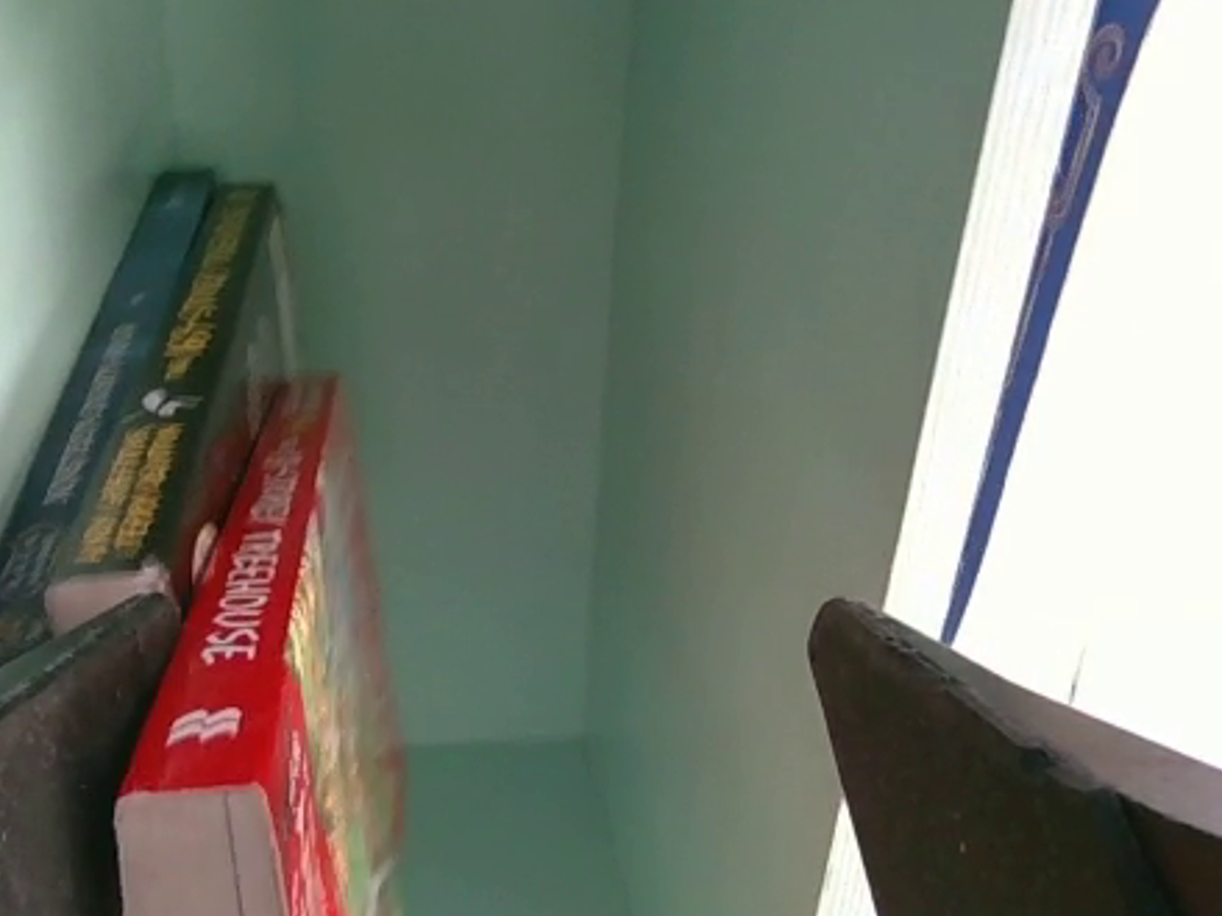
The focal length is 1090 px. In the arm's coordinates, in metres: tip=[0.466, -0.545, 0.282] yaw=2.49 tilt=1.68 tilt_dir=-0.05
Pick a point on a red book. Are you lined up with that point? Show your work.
Red book: pixel (265, 789)
Where the gripper would land if lowered straight down: (276, 643)
Gap right in the image: about 0.031 m
Gap up in the image: about 0.004 m
Image right, in the arm's axes = (cos(yaw), sin(yaw)) = (cos(2.49), sin(2.49)) = (-0.795, 0.606)
Image up, in the arm's axes = (-sin(yaw), cos(yaw)) = (-0.606, -0.795)
Move = gap right * image right + gap up * image up = 0.031 * (-0.795, 0.606) + 0.004 * (-0.606, -0.795) = (-0.027, 0.016) m
New position = tip + move = (0.466, -0.545) + (-0.027, 0.016) = (0.439, -0.529) m
Length of the move = sqrt((-0.027)^2 + 0.016^2) = 0.031 m
Lined up (within 0.02 m)? 0.031 >= 0.02, so no
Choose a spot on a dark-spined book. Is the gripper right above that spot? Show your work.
Dark-spined book: pixel (140, 538)
Where the gripper would land if lowered straight down: (276, 643)
Gap right in the image: about -0.027 m
Gap up in the image: about -0.006 m (measured in the arm's xy plane; from this camera angle, the point appears above the landing spot)
Image right, in the arm's axes = (cos(yaw), sin(yaw)) = (cos(2.49), sin(2.49)) = (-0.795, 0.606)
Image up, in the arm's axes = (-sin(yaw), cos(yaw)) = (-0.606, -0.795)
Move = gap right * image right + gap up * image up = -0.027 * (-0.795, 0.606) + (-0.006) * (-0.606, -0.795) = (0.025, -0.012) m
New position = tip + move = (0.466, -0.545) + (0.025, -0.012) = (0.491, -0.557) m
Length of the move = sqrt(0.025^2 + (-0.012)^2) = 0.028 m
Lined up (within 0.02 m)? 0.028 >= 0.02, so no
